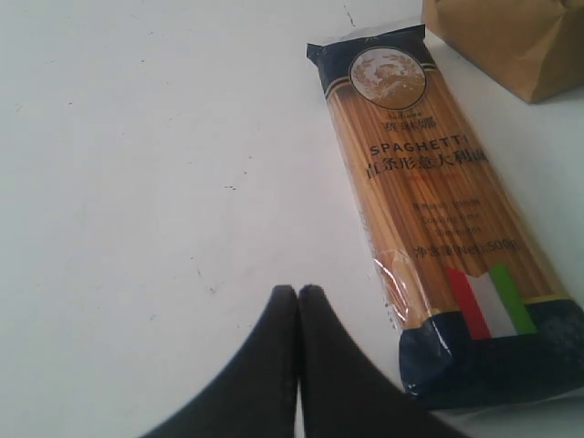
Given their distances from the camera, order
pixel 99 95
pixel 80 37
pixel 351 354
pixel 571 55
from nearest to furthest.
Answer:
pixel 351 354
pixel 571 55
pixel 99 95
pixel 80 37

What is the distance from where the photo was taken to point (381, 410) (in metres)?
0.065

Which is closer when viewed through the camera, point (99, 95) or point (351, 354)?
point (351, 354)

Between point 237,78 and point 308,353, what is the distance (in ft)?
1.188

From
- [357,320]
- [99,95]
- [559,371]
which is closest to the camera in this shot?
[559,371]

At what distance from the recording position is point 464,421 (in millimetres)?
195

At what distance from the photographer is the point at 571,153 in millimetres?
280

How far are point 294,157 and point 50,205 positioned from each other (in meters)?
0.187

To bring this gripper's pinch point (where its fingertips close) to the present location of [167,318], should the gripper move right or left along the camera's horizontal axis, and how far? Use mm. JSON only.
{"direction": "left", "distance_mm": 72}

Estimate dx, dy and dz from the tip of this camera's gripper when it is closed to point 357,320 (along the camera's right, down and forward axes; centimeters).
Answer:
(3.4, 3.3, 12.0)

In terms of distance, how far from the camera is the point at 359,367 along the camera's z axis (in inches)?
3.08

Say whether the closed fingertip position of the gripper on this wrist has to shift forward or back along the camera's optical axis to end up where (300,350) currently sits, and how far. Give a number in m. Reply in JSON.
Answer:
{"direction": "back", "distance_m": 0.031}

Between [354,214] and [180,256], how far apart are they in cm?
11.5

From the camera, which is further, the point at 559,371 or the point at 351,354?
the point at 559,371

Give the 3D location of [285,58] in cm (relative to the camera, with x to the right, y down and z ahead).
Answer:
(-0.5, -13.2, 42.4)

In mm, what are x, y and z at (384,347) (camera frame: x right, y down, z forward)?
(48, 75, 229)

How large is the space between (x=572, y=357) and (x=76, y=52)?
525mm

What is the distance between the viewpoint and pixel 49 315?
27.6 centimetres

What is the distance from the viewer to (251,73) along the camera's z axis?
16.39 inches

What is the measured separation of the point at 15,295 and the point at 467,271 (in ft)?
0.894

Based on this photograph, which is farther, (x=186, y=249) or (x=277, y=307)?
(x=186, y=249)

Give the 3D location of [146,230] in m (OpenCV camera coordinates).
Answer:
(-0.098, 0.022, 0.308)

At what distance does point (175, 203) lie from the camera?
1.050ft

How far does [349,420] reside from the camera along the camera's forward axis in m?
0.062

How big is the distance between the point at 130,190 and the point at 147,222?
1.55 inches

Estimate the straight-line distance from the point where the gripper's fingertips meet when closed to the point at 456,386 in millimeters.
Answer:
67

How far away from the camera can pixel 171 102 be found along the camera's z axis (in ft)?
1.330
